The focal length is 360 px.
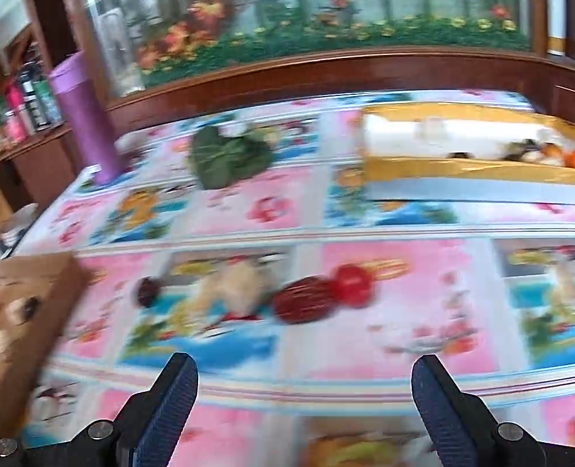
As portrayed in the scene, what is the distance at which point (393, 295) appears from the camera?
0.244m

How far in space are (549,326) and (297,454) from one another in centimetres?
18.6

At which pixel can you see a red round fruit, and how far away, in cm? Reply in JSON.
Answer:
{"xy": [355, 284], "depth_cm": 23.0}

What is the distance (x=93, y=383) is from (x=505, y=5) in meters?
1.563

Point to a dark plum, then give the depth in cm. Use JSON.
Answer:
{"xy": [147, 291], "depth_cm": 27.9}

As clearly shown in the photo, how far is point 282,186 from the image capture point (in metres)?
0.394

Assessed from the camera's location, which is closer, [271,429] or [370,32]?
[271,429]

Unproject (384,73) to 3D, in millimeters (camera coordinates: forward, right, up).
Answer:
(1144, 337, 575)

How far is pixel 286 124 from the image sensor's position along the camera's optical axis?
0.533 m

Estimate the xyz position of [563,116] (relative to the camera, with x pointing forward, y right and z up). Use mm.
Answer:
(1014, 1048, 482)

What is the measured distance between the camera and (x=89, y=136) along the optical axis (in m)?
0.489

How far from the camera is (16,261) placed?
0.335 m

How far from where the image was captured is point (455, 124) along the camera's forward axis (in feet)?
1.384

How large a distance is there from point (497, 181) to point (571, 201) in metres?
0.096

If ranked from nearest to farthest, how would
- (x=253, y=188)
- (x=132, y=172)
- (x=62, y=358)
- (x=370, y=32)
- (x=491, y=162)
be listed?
(x=62, y=358) → (x=491, y=162) → (x=253, y=188) → (x=132, y=172) → (x=370, y=32)

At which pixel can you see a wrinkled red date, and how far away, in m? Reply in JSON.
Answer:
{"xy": [305, 303], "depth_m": 0.230}

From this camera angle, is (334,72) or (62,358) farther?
(334,72)

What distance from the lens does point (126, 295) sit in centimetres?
30.0

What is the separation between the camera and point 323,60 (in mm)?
1151

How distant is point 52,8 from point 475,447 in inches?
76.35
